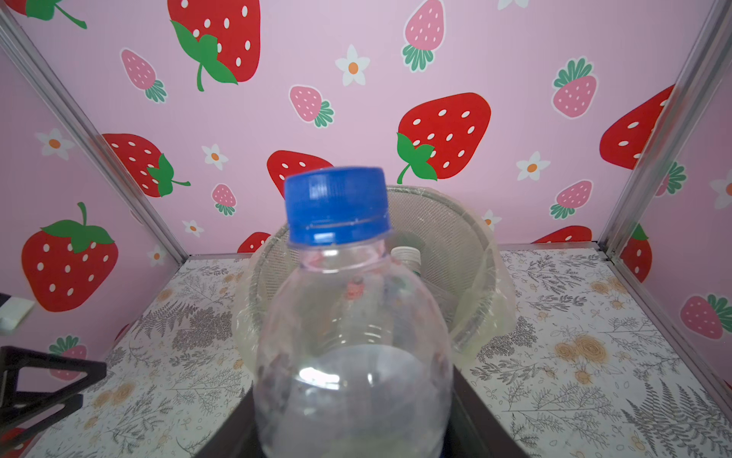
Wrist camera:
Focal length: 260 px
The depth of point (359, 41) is 46 cm.
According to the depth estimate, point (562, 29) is 41 cm from the camera.
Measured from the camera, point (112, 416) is 48 cm away.
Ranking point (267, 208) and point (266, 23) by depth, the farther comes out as point (267, 208).
